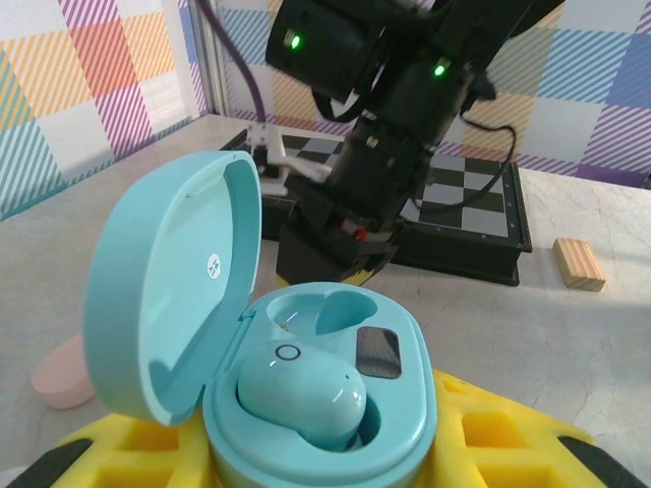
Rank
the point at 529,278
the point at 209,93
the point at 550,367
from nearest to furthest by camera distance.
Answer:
the point at 550,367 → the point at 529,278 → the point at 209,93

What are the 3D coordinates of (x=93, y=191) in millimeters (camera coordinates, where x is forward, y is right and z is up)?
(509, -291, 69)

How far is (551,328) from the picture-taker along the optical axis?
1.062 feet

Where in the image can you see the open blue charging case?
[253, 336]

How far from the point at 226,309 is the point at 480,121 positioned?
2.082 ft

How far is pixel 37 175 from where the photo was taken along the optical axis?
510mm

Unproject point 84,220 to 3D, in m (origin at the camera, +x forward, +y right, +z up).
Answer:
(0.456, -0.270, 0.029)

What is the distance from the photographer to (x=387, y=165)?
25.0cm

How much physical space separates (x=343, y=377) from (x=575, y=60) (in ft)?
2.106

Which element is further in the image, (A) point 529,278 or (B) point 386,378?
(A) point 529,278

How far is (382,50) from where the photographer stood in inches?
9.20

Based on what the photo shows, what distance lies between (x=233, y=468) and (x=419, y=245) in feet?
1.106

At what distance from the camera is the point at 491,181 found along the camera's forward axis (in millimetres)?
410

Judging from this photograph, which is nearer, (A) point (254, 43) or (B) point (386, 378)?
(B) point (386, 378)

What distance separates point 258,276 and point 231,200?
0.949 ft

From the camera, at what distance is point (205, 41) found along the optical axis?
28.03 inches

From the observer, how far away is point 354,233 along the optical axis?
0.245 m

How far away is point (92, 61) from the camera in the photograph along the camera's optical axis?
54.6cm
